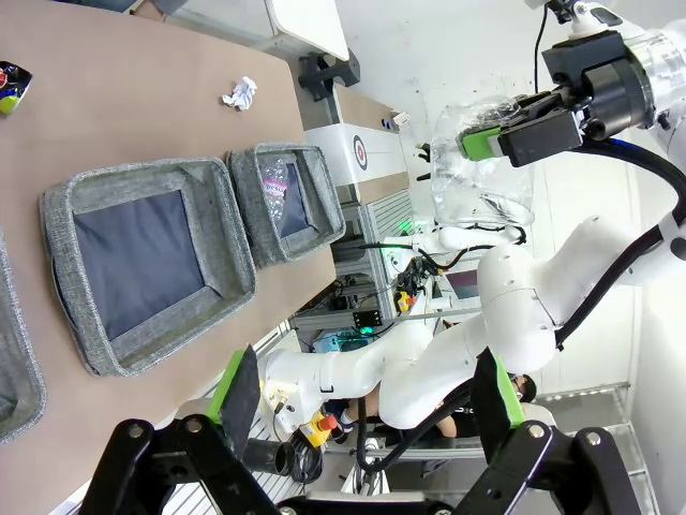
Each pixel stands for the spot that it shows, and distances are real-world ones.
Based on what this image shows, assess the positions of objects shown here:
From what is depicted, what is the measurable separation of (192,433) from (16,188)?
40.7 centimetres

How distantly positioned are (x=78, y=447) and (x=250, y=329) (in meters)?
0.381

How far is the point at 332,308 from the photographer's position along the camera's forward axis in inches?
89.16

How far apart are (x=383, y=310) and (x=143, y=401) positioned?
1.630 meters

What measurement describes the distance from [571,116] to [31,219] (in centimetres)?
51.9

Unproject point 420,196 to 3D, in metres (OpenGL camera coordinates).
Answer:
(0.474, 0.426, -2.472)

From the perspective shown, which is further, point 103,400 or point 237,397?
point 103,400

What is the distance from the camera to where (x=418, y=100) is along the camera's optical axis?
8.270 ft

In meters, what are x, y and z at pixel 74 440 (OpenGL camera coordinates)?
(-0.312, -0.203, -0.333)

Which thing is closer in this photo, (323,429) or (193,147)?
(193,147)

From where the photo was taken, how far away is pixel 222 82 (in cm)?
67.3

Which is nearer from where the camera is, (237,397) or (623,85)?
(237,397)

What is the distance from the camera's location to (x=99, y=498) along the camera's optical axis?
0.215ft

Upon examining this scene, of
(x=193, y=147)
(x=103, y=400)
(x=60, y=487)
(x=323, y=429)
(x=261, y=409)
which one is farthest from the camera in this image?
(x=323, y=429)

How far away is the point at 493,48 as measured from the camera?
224.6cm

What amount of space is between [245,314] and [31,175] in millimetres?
435

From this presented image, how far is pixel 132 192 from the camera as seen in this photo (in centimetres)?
46.2

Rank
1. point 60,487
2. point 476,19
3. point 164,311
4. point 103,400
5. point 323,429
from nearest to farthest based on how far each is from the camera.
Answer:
point 60,487, point 103,400, point 164,311, point 323,429, point 476,19

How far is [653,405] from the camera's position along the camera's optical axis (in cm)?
211.4

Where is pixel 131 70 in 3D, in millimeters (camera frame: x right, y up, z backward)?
(-322, 286, -468)

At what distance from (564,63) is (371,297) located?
1878 millimetres

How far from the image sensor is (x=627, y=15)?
159.7 cm

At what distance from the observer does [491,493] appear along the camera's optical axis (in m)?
0.074
